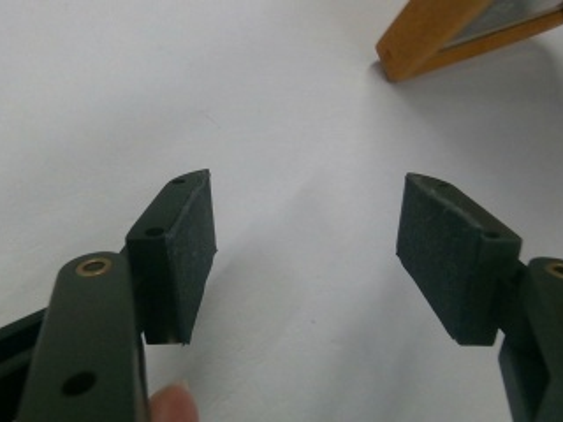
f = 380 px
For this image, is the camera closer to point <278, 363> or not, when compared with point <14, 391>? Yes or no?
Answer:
no
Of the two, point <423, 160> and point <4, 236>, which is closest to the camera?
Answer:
point <4, 236>
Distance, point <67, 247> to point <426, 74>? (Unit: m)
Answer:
0.180
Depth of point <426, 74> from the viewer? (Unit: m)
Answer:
0.195
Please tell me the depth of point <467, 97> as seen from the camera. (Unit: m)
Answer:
0.191
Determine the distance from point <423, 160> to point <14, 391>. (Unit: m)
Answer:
0.156
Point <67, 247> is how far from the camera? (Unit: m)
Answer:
0.122
